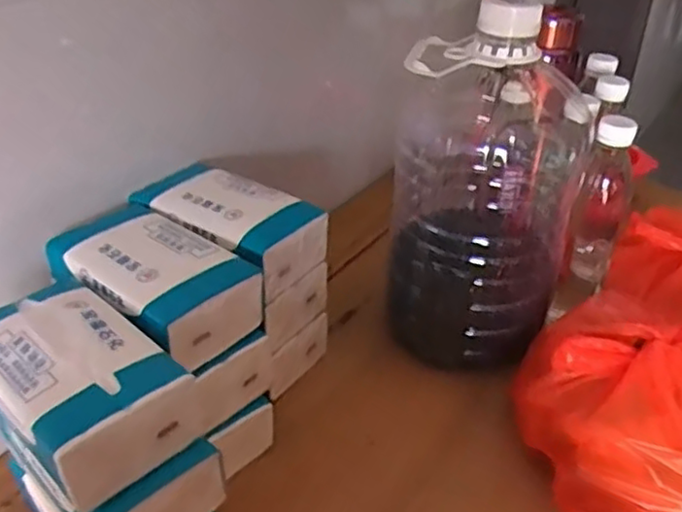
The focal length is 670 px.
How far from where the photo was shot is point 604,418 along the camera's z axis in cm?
49.8

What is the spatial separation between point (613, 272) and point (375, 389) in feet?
1.054

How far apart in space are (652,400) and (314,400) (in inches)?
11.37

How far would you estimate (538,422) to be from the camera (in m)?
0.535

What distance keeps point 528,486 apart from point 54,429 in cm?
37.2

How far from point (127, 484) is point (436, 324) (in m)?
0.332

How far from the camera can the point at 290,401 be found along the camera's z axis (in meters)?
0.626

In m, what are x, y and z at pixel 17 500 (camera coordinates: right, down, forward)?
(-0.259, 0.196, 0.538)

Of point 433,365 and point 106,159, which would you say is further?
point 433,365

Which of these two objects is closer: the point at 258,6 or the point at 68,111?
the point at 68,111

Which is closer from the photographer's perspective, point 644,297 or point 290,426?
point 290,426

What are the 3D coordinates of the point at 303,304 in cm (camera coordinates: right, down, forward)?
(-3.4, 4.4, 60.8)

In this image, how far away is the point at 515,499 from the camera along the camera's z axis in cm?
54.5

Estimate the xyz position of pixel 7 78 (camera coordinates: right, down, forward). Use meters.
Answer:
(-0.248, -0.132, 0.499)

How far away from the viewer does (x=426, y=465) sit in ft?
1.894

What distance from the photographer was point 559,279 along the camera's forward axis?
2.114ft

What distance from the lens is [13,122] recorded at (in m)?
0.517

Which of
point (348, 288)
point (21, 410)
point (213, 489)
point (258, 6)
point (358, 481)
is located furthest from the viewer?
point (258, 6)

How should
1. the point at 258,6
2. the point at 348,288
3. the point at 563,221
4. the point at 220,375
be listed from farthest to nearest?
the point at 258,6 > the point at 348,288 > the point at 563,221 > the point at 220,375

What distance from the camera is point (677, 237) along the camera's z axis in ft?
2.308

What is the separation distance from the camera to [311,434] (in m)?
0.597

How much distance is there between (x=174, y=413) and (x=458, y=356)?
32.2 cm

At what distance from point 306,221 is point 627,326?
0.921 ft
